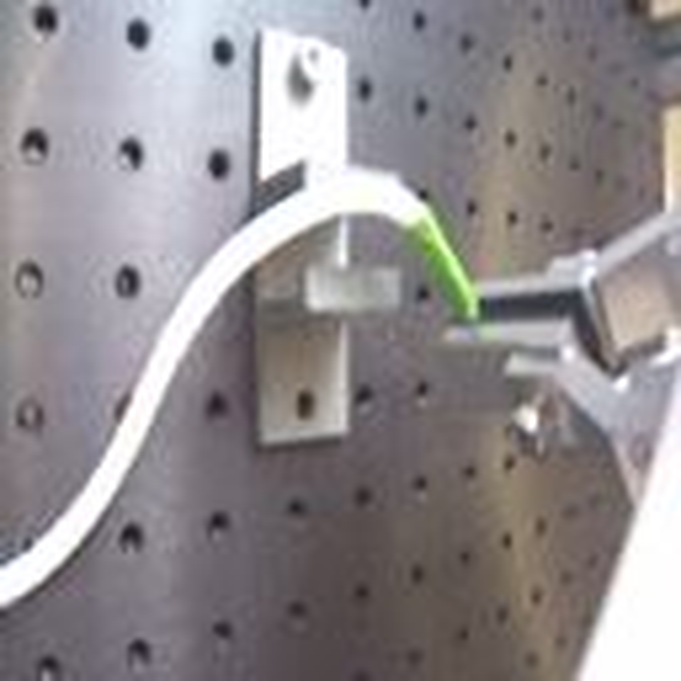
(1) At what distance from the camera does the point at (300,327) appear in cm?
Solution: ~15.6 centimetres
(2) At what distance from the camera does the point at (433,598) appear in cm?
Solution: ~19.7 centimetres
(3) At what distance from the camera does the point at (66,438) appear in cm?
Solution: ~12.4 centimetres
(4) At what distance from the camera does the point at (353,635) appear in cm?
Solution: ~17.6 centimetres
